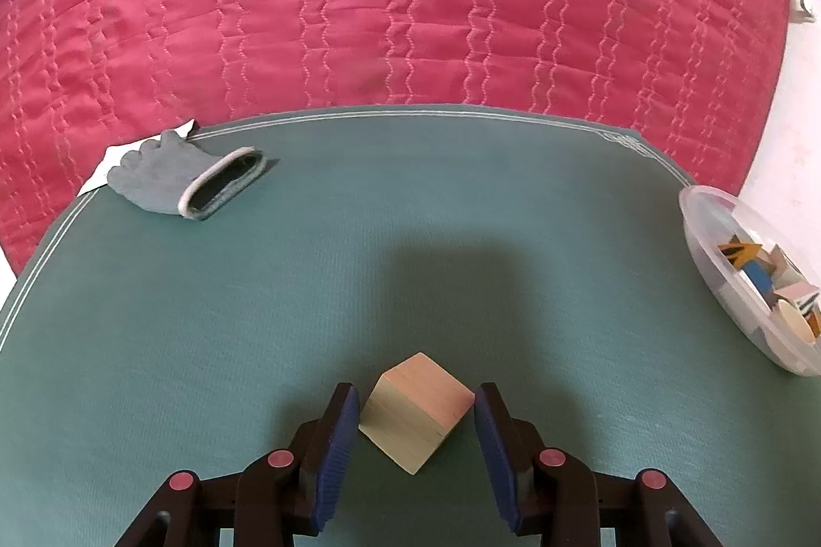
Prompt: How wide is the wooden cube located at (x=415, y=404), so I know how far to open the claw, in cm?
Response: roughly 2.9 cm

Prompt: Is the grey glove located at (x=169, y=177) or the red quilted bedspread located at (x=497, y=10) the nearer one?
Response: the grey glove

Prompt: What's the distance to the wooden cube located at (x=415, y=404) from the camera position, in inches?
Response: roughly 4.4 in

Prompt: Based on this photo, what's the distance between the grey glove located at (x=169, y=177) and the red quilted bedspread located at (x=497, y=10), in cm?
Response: roughly 40.5 cm

